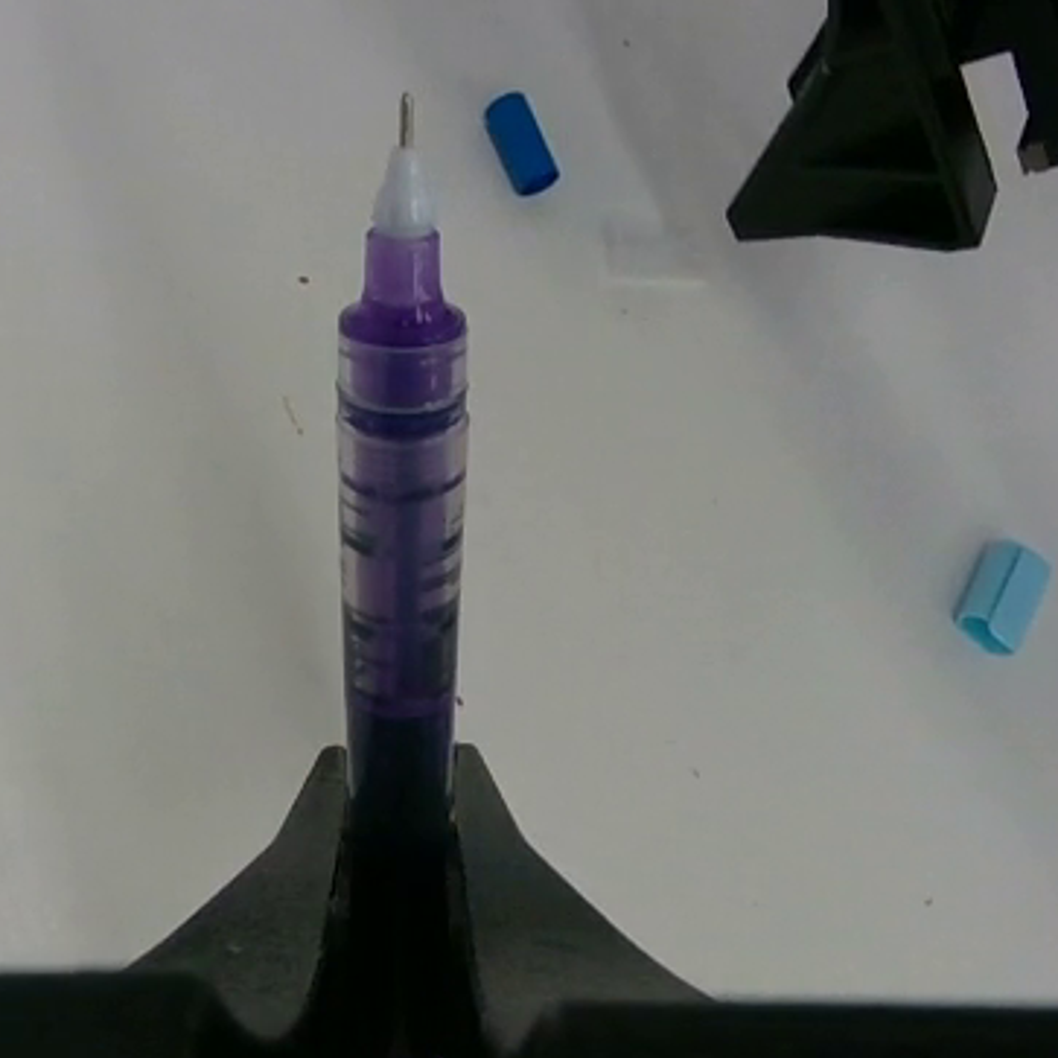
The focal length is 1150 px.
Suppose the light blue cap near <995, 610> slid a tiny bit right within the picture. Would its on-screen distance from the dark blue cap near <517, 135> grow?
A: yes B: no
A

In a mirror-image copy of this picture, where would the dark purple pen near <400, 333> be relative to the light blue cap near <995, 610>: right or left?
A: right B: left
A

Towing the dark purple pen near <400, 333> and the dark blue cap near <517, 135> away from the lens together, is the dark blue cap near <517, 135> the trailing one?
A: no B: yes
A

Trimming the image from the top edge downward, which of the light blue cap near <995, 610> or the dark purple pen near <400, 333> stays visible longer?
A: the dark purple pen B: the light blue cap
B

